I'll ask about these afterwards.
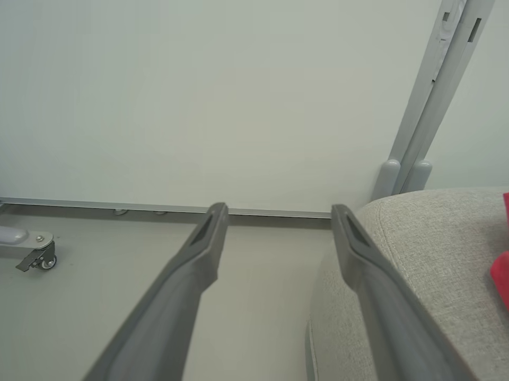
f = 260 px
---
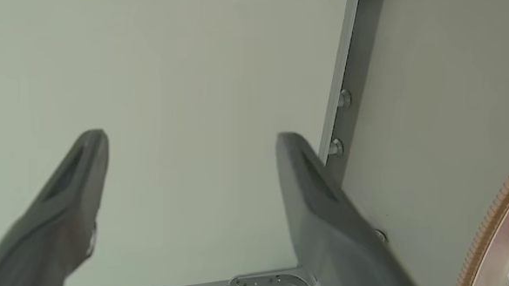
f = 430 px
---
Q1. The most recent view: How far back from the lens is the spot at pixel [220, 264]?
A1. Approximately 37.3 inches.

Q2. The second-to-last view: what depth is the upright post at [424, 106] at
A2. Looks like 18.4 inches.

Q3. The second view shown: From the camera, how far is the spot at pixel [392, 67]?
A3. The camera is 30.0 inches from the spot at pixel [392, 67].

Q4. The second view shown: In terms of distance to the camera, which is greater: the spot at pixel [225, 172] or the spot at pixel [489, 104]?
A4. The spot at pixel [225, 172], by depth.

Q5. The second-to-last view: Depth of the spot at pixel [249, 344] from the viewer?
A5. It's roughly 18.4 inches from the lens.

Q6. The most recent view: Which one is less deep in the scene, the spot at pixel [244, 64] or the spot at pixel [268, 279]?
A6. Pretty sure it's the spot at pixel [244, 64].

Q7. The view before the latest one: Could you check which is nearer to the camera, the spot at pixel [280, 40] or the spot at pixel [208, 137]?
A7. The spot at pixel [280, 40] is closest.

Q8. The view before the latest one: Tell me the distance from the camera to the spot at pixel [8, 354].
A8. That's 17.9 inches.

